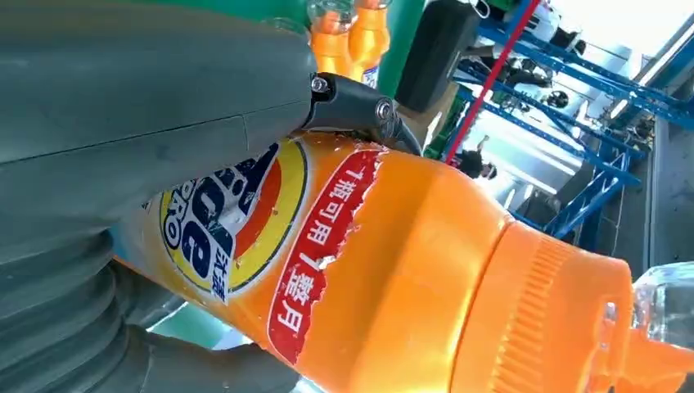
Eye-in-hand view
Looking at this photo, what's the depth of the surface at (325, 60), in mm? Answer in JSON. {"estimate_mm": 422}
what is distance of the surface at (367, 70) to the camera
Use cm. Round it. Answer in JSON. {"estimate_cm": 52}
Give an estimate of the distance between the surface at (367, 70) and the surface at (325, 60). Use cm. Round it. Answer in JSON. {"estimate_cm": 11}
